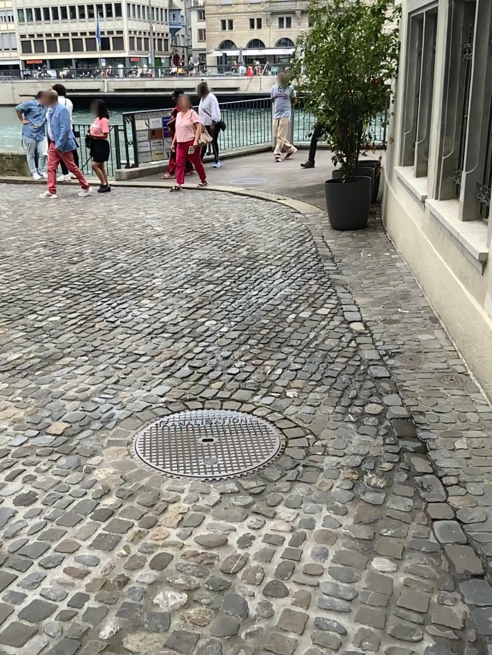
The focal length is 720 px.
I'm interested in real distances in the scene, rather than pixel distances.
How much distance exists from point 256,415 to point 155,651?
1.66m

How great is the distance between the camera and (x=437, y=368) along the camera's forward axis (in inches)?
163

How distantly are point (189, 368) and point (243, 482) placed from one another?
1293mm

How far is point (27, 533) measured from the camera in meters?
2.61

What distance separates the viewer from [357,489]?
9.66 ft

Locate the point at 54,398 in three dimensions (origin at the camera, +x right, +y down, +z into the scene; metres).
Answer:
(-1.02, 0.38, 3.79)

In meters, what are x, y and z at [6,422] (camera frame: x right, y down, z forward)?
(-1.19, 0.47, 3.52)

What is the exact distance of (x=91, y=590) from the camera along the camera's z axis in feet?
7.57

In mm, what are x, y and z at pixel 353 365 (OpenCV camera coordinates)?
(628, 221, 4193)

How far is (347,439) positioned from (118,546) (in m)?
1.27

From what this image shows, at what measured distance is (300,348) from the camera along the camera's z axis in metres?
4.47

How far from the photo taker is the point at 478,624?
2.20m

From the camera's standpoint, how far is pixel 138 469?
310cm

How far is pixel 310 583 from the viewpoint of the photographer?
2361 millimetres

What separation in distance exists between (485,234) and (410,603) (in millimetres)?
2770

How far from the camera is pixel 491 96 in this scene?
4786 millimetres
